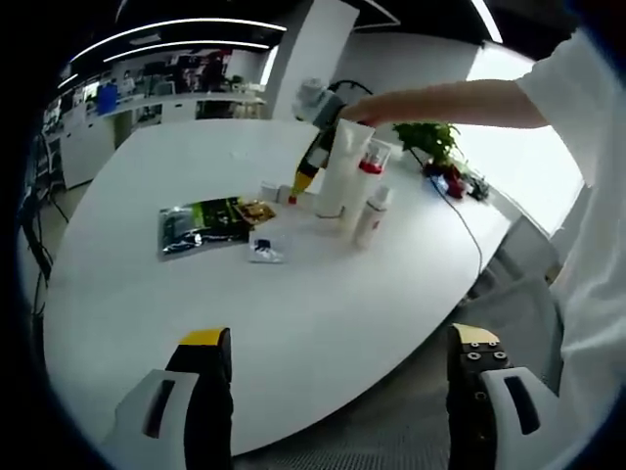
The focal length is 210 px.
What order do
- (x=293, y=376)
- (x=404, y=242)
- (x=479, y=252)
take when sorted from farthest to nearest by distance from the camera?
(x=479, y=252)
(x=404, y=242)
(x=293, y=376)

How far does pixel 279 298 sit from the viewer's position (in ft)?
0.766

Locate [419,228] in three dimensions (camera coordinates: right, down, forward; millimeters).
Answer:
(215, -32, 490)

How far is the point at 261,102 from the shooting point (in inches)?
74.00

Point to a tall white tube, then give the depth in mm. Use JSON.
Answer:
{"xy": [342, 167], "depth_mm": 280}

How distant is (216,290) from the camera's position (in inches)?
8.27

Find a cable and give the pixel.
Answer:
[471, 235]

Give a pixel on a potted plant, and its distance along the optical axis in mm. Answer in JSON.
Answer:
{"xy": [430, 139], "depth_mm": 821}

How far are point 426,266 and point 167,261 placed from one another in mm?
434

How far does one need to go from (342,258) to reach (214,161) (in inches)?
16.15

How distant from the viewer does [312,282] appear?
0.267 metres

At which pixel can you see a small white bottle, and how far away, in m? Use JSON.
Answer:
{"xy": [372, 213], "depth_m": 0.308}

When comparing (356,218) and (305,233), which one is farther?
(356,218)

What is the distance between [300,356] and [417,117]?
0.359 m

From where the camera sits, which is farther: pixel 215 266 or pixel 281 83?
pixel 281 83

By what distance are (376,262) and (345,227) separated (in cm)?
8.6

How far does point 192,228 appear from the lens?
259 millimetres

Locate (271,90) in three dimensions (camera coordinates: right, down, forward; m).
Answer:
(-0.830, -2.015, 2.143)

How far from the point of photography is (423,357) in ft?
0.719

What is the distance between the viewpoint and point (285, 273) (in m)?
0.264

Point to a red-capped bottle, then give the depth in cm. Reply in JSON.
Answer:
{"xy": [371, 164], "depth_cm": 30.6}

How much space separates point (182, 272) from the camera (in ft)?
0.675
